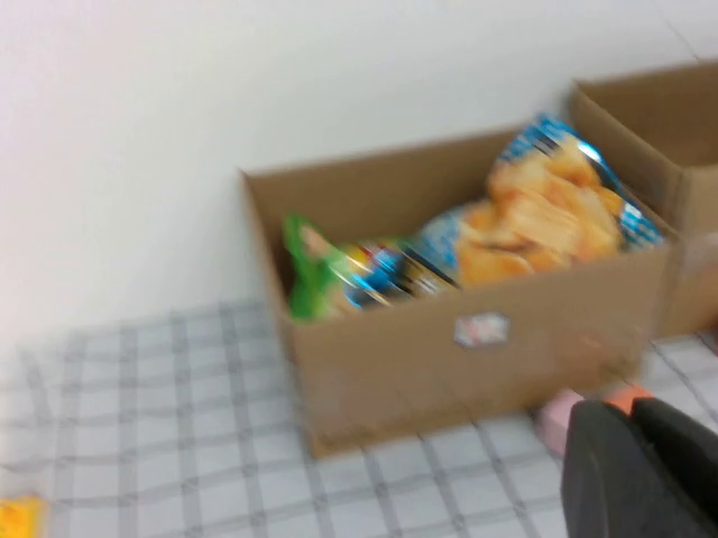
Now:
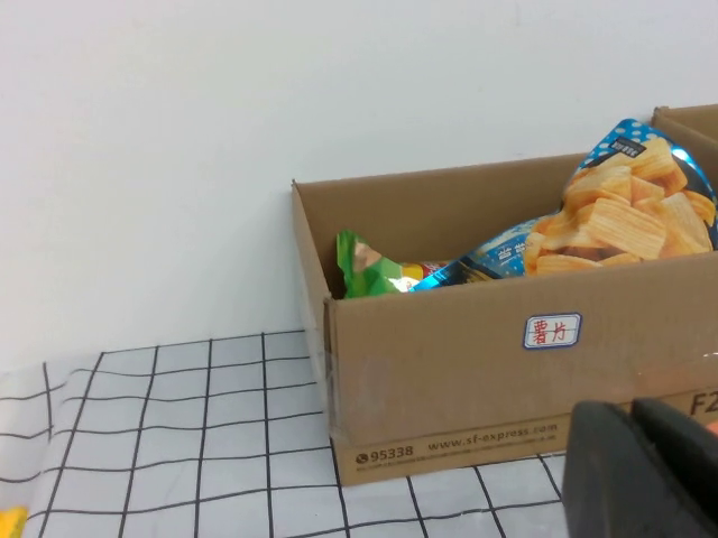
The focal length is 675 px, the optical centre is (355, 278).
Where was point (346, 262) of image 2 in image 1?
[296, 253]
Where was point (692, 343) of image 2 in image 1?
[601, 321]
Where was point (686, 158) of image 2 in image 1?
[594, 156]
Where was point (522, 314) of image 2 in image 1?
[458, 323]
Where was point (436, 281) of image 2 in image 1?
[381, 271]
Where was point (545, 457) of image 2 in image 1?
[480, 424]
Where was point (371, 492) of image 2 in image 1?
[336, 467]
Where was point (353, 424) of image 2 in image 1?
[317, 419]
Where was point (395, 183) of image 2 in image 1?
[336, 173]
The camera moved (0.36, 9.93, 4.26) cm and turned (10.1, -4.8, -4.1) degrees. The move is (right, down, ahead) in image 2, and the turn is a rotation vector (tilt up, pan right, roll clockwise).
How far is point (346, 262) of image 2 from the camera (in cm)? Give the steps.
Same point in image 1: (296, 253)
Lens distortion: small
With the camera's turn undone = (296, 253) rotated by (-10.1, 4.8, 4.1) degrees = (350, 370)
Disparity in y = 370 - 262 = 108 px
Pixels from centre = 370 - 278 = 92 px
Depth = (focal length * move down - pixels from centre * move ahead) / disparity = (675 * 9.93 - 92 * 4.26) / 108 = (6702.75 - 391.92) / 108 = 6310.83 / 108 = 58.4 cm
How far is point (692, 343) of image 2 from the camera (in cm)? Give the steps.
Same point in image 1: (601, 321)
Lens distortion: small
With the camera's turn undone = (601, 321) rotated by (-10.1, 4.8, 4.1) degrees = (668, 468)
Disparity in y = 468 - 343 = 125 px
Pixels from centre = 468 - 278 = 190 px
Depth = (focal length * move down - pixels from centre * move ahead) / disparity = (675 * 9.93 - 190 * 4.26) / 125 = (6702.75 - 809.4) / 125 = 5893.35 / 125 = 47.1 cm
